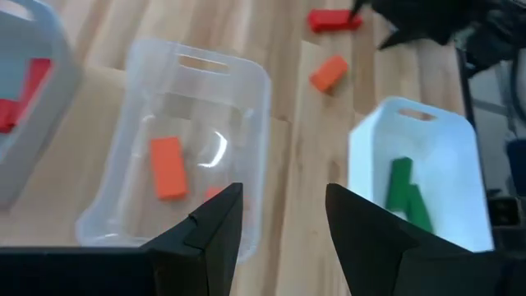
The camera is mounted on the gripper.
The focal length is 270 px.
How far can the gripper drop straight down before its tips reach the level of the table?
~20.9 cm.
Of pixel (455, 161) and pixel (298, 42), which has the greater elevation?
Pixel (455, 161).
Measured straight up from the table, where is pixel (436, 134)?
~4.3 cm.
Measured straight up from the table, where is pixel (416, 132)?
~2.7 cm.
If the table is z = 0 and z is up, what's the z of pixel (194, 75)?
~0.0 cm.
